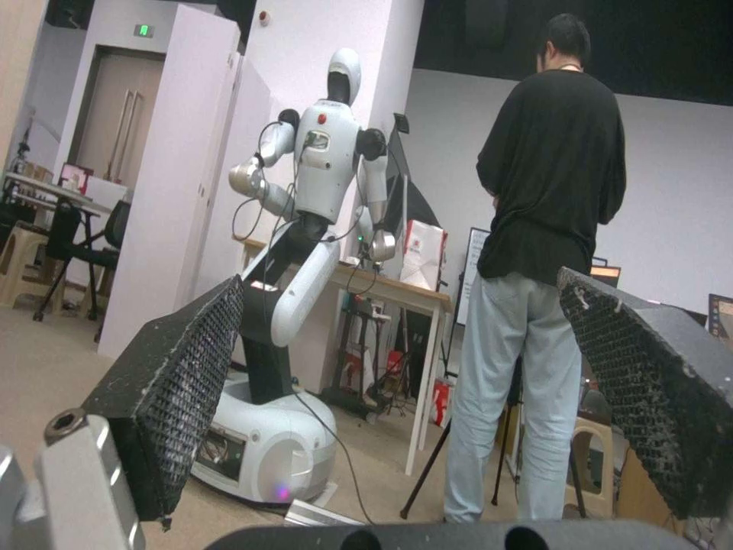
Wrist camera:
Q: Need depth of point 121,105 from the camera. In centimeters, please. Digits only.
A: 457.4
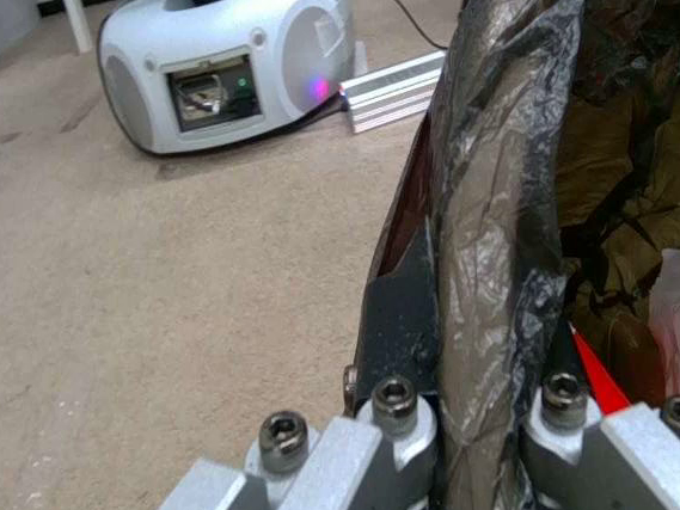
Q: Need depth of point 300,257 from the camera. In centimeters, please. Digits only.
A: 92.7
